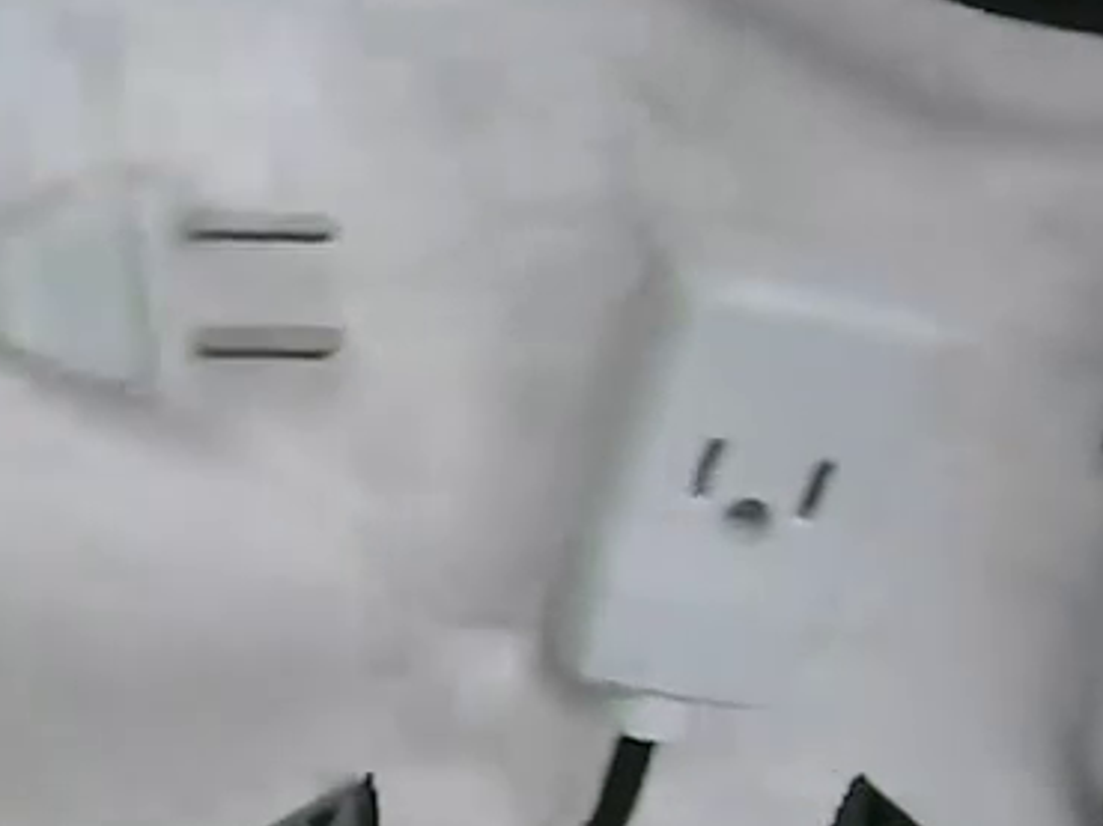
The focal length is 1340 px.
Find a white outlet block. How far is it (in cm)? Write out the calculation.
Position in the image: (752, 478)
Edges: (609, 459), (871, 539)
Size in the image = √((871 - 609)² + (539 - 459)²) = 274 px
Actual size ≈ 3.2 cm
Distance = focal length × actual size / size in the image = 1340 × 3.2 / 274 = 15.6 cm
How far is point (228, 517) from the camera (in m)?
0.162
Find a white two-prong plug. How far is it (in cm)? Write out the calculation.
Position in the image: (105, 281)
Edges: (65, 374), (114, 174)
Size in the image = √((114 - 65)² + (374 - 174)²) = 206 px
Actual size ≈ 2.2 cm
Distance = focal length × actual size / size in the image = 1340 × 2.2 / 206 = 14.3 cm
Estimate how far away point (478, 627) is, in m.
0.169
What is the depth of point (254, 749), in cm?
17.7
